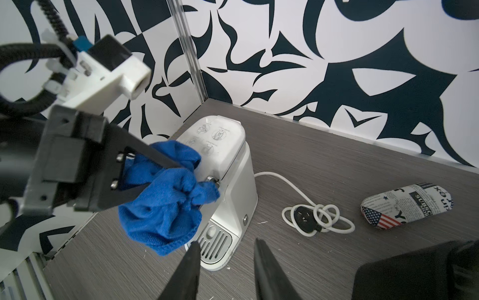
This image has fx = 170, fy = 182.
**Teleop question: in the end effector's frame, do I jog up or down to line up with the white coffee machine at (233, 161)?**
down

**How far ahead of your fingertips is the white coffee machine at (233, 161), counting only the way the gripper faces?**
14.9 cm

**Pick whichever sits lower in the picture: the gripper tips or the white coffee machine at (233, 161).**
the gripper tips

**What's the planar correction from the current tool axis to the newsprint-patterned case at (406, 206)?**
34.4 cm to the right / 14.8 cm down

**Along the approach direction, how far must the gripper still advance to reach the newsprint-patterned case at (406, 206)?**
19.0 cm

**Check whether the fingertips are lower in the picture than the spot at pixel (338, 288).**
no

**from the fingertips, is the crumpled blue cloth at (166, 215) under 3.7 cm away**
no

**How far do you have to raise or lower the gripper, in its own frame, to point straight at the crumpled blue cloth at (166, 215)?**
3.1 cm down

